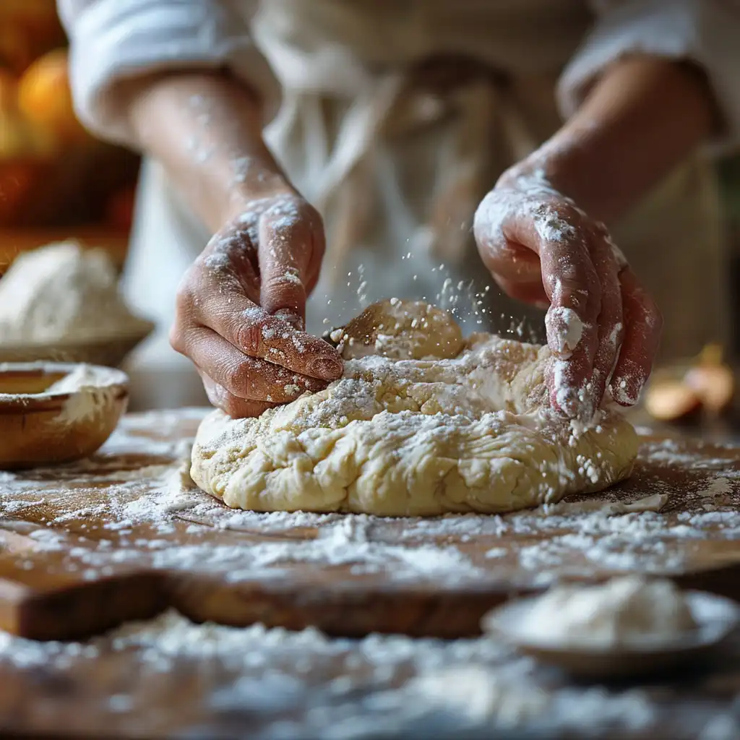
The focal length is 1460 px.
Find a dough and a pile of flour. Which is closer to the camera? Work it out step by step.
Dough: at (417, 435), depth ≈ 87.9 cm
Pile of flour: at (610, 614), depth ≈ 68.3 cm
Comparison: 68.3 < 87.9
Answer: pile of flour
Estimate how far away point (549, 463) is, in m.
0.88
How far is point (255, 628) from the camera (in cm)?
74.6
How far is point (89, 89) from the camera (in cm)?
130.6
